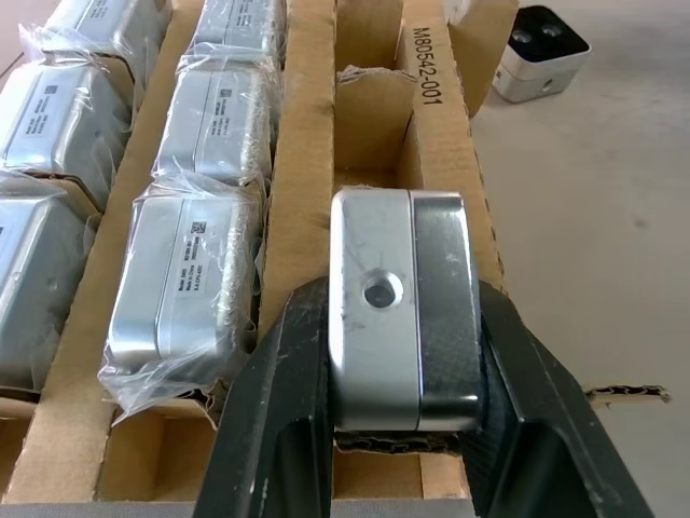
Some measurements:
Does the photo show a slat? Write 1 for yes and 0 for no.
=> 1
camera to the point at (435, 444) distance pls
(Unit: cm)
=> About 8 centimetres from the camera.
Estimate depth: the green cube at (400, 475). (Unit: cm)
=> There isn't a green cube in this view.
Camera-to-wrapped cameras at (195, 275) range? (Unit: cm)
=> Looks like 9 centimetres.
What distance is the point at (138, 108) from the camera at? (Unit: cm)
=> Maybe 14 centimetres.
